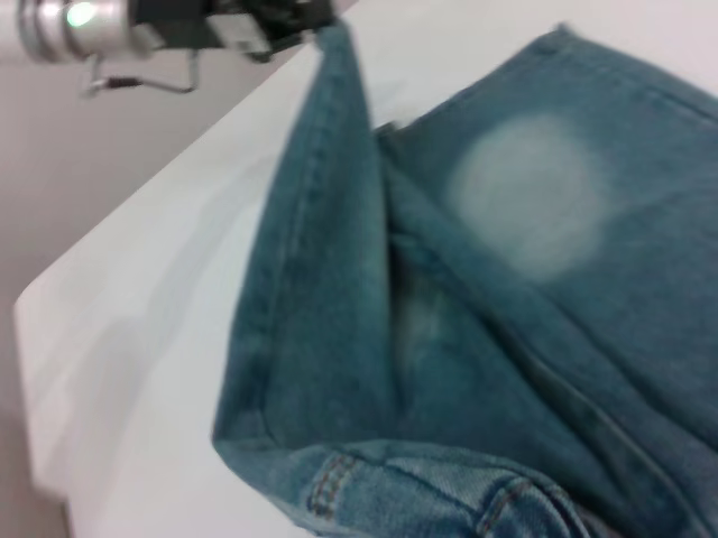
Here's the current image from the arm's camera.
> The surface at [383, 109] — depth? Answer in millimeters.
637 mm
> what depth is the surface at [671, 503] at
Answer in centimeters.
25.7 cm
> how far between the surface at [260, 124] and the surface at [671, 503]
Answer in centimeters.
63.3 cm
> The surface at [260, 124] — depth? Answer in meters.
0.785 m
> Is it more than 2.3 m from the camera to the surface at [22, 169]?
no
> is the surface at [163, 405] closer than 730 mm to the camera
yes
